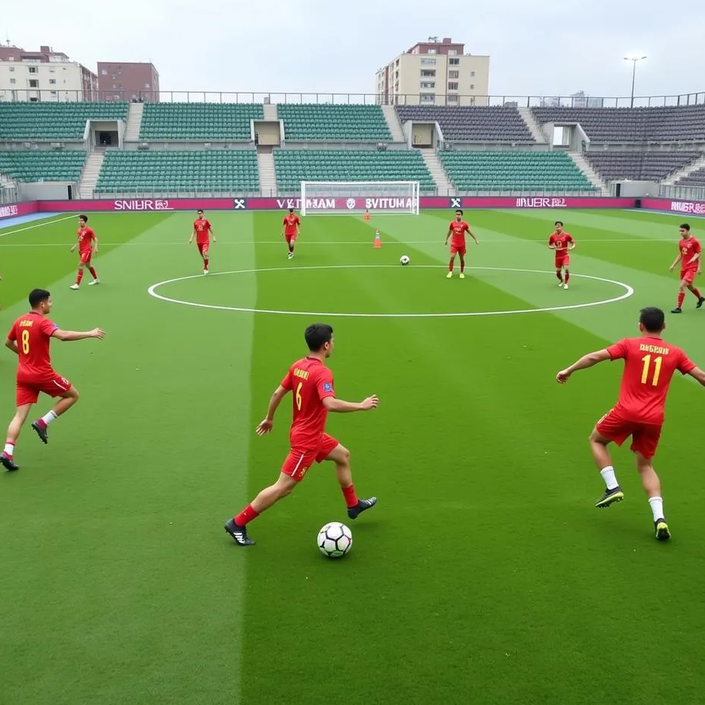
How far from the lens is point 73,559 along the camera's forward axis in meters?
6.79

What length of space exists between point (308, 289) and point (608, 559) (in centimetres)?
1541

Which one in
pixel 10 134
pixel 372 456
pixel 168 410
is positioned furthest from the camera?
pixel 10 134

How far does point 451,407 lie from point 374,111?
7019 centimetres

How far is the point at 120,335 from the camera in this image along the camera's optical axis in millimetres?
15638

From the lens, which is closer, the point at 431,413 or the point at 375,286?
the point at 431,413

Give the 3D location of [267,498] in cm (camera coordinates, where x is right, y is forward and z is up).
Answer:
(-78, 694, -133)

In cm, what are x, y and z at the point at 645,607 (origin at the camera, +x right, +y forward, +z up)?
(233, 611, -202)

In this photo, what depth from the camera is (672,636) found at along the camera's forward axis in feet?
18.8

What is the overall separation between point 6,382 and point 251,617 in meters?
8.41

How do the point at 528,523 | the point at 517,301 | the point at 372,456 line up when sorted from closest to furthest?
the point at 528,523
the point at 372,456
the point at 517,301

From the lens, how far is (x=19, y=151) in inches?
2541

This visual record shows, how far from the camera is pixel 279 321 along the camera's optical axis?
17014mm

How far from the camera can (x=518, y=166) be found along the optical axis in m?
68.3

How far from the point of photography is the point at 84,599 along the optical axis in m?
6.16

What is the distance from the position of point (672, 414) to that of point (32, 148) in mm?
66996

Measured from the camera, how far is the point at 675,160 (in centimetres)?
6917

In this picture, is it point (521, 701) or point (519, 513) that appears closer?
point (521, 701)

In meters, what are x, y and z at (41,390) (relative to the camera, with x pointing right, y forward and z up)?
(-3.83, 9.31, -0.46)

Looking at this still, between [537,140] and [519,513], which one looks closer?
[519,513]

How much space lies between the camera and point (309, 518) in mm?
7724

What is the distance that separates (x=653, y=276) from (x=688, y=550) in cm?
1892

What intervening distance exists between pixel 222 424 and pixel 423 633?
532 centimetres
